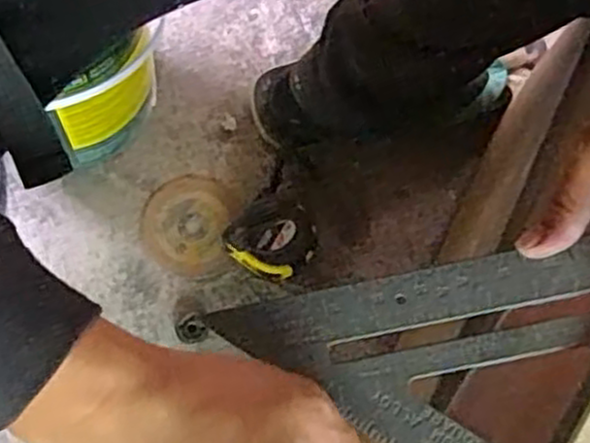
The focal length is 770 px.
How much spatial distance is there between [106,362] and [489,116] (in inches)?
20.59

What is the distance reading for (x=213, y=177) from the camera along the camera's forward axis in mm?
710

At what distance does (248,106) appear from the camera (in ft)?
2.392

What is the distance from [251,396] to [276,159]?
43.9cm

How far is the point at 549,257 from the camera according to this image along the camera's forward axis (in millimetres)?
397

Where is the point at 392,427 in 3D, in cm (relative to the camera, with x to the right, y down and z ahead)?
(4.6, 9.9, 37.2)

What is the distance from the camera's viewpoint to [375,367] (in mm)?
382

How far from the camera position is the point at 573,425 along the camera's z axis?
0.366 m

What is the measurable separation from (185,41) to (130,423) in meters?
0.535

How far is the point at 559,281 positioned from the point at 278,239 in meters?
0.303

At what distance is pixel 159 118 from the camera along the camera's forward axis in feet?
2.365

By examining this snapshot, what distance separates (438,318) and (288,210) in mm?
294

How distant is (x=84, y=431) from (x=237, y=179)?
0.451m

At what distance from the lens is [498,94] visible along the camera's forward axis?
71.3cm

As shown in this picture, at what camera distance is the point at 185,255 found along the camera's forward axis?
2.250ft

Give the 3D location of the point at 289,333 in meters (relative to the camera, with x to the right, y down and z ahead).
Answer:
(-0.004, 0.057, 0.392)

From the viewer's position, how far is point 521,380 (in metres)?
0.378

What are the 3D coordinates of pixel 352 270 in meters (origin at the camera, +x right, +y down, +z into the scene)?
(0.050, 0.044, 0.699)
